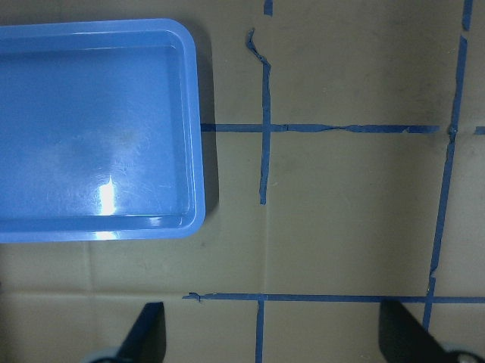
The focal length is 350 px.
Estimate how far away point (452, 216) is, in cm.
47.1
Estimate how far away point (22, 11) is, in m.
0.429
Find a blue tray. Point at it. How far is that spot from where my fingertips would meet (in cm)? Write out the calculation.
Where the fingertips would meet: at (269, 308), depth ≈ 16.0 cm
Blue tray: at (101, 150), depth ≈ 46.2 cm
Forward = object depth - fingertip depth = 46.2 - 16.0 = 30.2 cm
Right of the fingertips ≈ -19.8 cm
Down from the fingertips ≈ -9.8 cm
Straight-line distance = √(forward² + right² + down²) = √(30.2² + (-19.8)² + (-9.8)²) = 37.4 cm
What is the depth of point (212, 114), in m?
0.449
